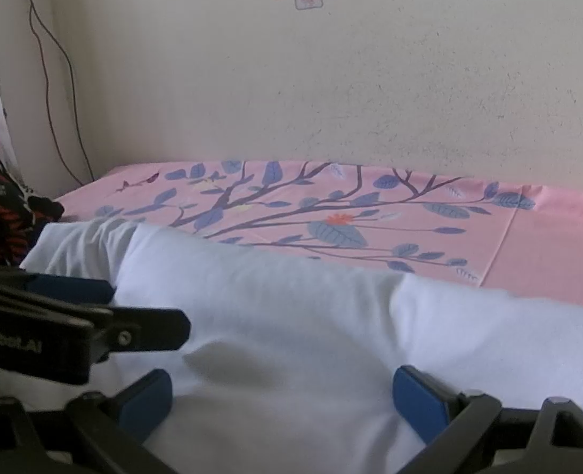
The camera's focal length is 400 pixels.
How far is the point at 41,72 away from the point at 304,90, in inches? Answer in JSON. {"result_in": 22.2}
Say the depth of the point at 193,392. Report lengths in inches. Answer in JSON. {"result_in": 6.3}
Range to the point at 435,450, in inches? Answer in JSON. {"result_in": 2.5}
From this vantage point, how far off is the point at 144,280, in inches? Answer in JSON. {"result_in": 8.7}
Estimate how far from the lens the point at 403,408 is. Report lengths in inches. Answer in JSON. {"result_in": 5.4}
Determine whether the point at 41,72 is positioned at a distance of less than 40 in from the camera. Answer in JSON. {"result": true}
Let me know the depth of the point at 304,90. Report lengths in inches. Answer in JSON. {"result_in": 18.3}
